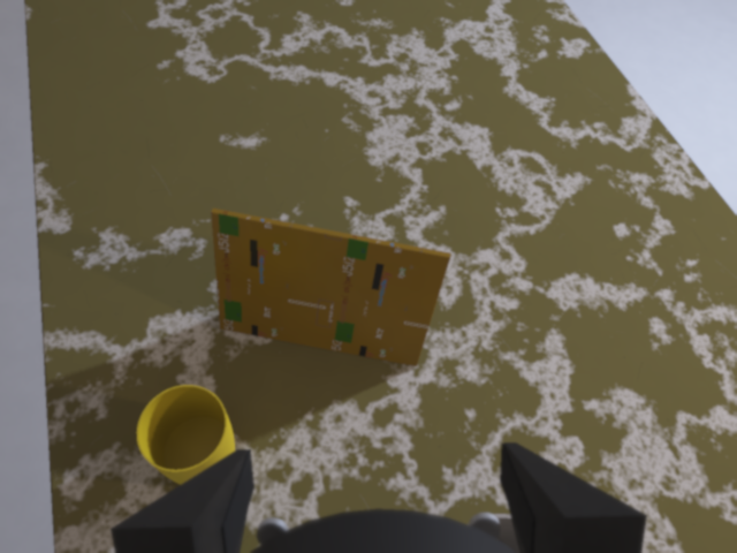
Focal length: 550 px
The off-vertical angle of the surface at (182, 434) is 90°.
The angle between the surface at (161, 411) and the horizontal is 89°.
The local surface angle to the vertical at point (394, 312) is 16°.
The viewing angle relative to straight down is 31°.
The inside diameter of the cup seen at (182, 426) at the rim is 5.4 cm.
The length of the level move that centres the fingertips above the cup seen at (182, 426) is 12.3 cm.
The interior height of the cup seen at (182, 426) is 6.2 cm.
